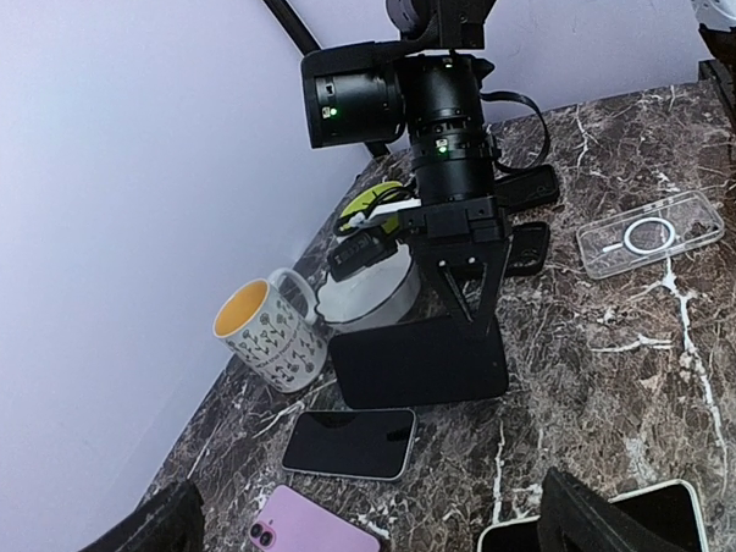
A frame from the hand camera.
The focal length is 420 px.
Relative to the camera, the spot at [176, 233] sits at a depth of 62.3 centimetres.
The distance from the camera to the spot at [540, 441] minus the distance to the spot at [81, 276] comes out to -21.9 centimetres.
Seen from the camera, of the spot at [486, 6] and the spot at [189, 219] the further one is the spot at [189, 219].
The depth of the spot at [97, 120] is 52.3 centimetres.
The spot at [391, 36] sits 75.9 centimetres from the camera.
